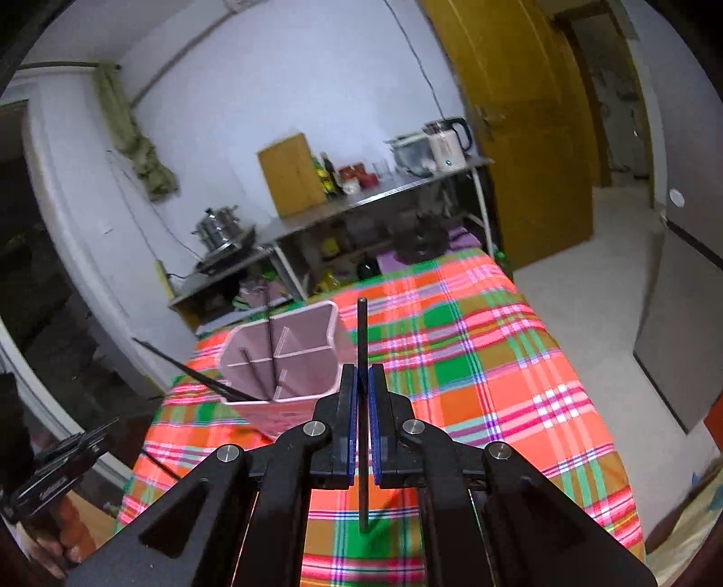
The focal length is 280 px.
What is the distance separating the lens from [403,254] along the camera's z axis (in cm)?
143.6

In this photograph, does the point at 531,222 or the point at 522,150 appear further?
the point at 531,222

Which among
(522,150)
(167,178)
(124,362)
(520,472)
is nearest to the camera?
(520,472)

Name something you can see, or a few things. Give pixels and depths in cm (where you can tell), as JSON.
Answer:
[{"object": "chopstick", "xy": [362, 407]}, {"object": "worktop", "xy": [497, 384], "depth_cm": 28.0}, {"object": "caddy", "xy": [289, 361], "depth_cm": 28.0}]

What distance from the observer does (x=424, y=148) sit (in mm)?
1236

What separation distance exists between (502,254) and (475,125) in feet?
2.260

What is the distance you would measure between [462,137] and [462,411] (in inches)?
48.60

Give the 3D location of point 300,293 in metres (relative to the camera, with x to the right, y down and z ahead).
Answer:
(-0.302, -0.050, 1.397)

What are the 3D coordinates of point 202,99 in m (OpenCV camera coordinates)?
(-0.958, -1.247, 1.146)

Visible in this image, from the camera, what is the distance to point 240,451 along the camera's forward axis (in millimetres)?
66

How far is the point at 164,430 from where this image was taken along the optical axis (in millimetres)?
417

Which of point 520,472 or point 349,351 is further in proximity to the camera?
point 349,351

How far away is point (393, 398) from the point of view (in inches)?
3.70

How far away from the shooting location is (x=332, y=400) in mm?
94

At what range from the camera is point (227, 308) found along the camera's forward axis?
1.465m

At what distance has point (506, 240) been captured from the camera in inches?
54.71

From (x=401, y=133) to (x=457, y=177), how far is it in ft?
1.369

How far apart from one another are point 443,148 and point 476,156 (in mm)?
241
